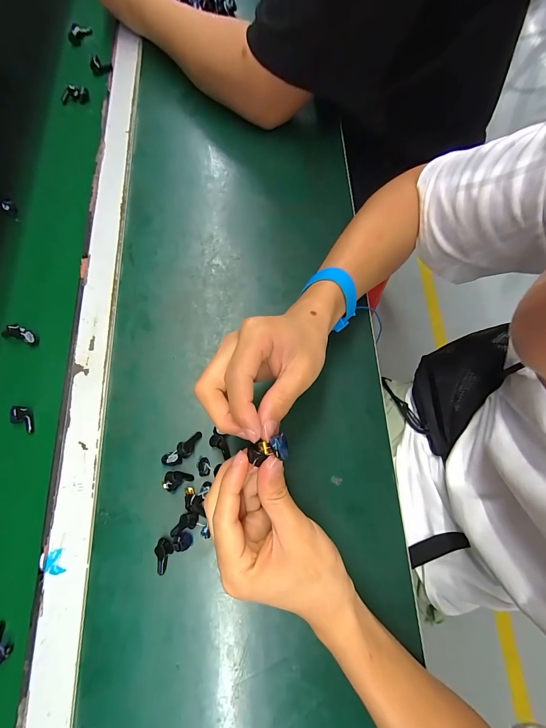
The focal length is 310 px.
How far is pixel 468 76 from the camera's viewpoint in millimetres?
579

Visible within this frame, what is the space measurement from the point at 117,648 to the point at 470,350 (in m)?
0.51

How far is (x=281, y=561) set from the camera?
0.19 metres

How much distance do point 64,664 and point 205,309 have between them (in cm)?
36.8

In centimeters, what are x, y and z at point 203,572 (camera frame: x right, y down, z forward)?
(-6.5, 19.5, 26.2)

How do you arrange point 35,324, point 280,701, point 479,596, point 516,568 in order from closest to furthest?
point 280,701 < point 516,568 < point 479,596 < point 35,324

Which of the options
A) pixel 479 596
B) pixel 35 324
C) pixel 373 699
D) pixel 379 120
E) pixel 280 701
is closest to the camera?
pixel 373 699

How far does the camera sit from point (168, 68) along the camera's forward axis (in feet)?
1.71

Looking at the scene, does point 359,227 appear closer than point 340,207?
Yes

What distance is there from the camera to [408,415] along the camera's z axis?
49.8 cm

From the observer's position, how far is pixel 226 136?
47.7 cm

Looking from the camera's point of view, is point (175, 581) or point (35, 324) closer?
point (175, 581)

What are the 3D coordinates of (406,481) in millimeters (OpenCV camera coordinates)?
(189, 175, 458)

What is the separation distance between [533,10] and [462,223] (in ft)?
1.32

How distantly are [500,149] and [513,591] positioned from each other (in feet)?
1.26

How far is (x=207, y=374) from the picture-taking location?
21.4 cm

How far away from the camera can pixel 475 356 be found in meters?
0.43

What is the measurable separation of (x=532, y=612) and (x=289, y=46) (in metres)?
0.63

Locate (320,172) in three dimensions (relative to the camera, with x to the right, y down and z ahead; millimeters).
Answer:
(58, -253, 462)

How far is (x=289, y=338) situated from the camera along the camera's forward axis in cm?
23.5

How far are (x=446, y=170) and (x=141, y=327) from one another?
348 mm

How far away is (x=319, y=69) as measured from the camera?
452 mm
